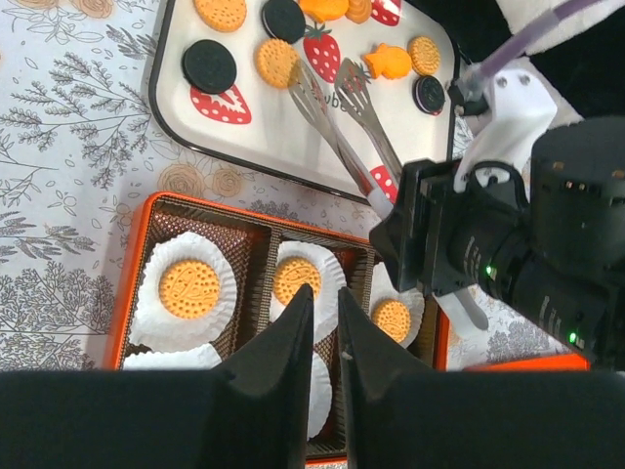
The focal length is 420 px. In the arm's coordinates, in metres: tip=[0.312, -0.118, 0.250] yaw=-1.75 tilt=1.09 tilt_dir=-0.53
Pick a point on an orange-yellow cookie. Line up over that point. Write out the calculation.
Orange-yellow cookie: pixel (188, 283)
Spot straight below the gripper: (174, 286)
Offset right in the picture ≈ 0.012 m
Offset up in the picture ≈ 0.002 m
Picture right, in the arm's axes = (cos(yaw), sin(yaw)) = (cos(-1.75), sin(-1.75)) = (-0.178, -0.984)
Picture up, in the arm's axes = (-sin(yaw), cos(yaw)) = (0.984, -0.178)
Move = offset right × picture right + offset up × picture up = 0.012 × (-0.178, -0.984) + 0.002 × (0.984, -0.178) = (0.000, -0.012) m
New position = tip + move = (0.312, -0.118) + (0.000, -0.012) = (0.312, -0.130) m
Length of the move = √(0.000² + (-0.012)²) = 0.012 m
Lined up to begin with (within 0.02 m)? 0.012 < 0.02, so yes
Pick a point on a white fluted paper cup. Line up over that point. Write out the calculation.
White fluted paper cup: pixel (168, 332)
Spot straight below the gripper: (174, 286)
Offset right in the picture ≈ -0.002 m
Offset up in the picture ≈ -0.037 m
Picture right, in the arm's axes = (cos(yaw), sin(yaw)) = (cos(-1.75), sin(-1.75)) = (-0.178, -0.984)
Picture up, in the arm's axes = (-sin(yaw), cos(yaw)) = (0.984, -0.178)
Move = offset right × picture right + offset up × picture up = -0.002 × (-0.178, -0.984) + (-0.037) × (0.984, -0.178) = (-0.036, 0.009) m
New position = tip + move = (0.312, -0.118) + (-0.036, 0.009) = (0.276, -0.109) m
Length of the move = √((-0.036)² + 0.009²) = 0.037 m
Lined up to begin with (within 0.02 m)? 0.037 ≥ 0.02, so no
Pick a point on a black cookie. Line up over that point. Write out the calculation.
Black cookie: pixel (208, 63)
Spot straight below the gripper: (174, 286)
Offset right in the picture ≈ 0.020 m
Offset up in the picture ≈ 0.195 m
Picture right, in the arm's axes = (cos(yaw), sin(yaw)) = (cos(-1.75), sin(-1.75)) = (-0.178, -0.984)
Picture up, in the arm's axes = (-sin(yaw), cos(yaw)) = (0.984, -0.178)
Move = offset right × picture right + offset up × picture up = 0.020 × (-0.178, -0.984) + 0.195 × (0.984, -0.178) = (0.188, -0.054) m
New position = tip + move = (0.312, -0.118) + (0.188, -0.054) = (0.500, -0.172) m
Length of the move = √(0.188² + (-0.054)²) = 0.196 m
Lined up to begin with (within 0.02 m)? 0.196 ≥ 0.02, so no
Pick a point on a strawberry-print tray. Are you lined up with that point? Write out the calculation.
Strawberry-print tray: pixel (243, 126)
Spot straight below the gripper: (174, 286)
Offset right in the picture ≈ 0.058 m
Offset up in the picture ≈ 0.150 m
Picture right, in the arm's axes = (cos(yaw), sin(yaw)) = (cos(-1.75), sin(-1.75)) = (-0.178, -0.984)
Picture up, in the arm's axes = (-sin(yaw), cos(yaw)) = (0.984, -0.178)
Move = offset right × picture right + offset up × picture up = 0.058 × (-0.178, -0.984) + 0.150 × (0.984, -0.178) = (0.137, -0.084) m
New position = tip + move = (0.312, -0.118) + (0.137, -0.084) = (0.449, -0.202) m
Length of the move = √(0.137² + (-0.084)²) = 0.161 m
Lined up (within 0.02 m)? 0.161 ≥ 0.02, so no
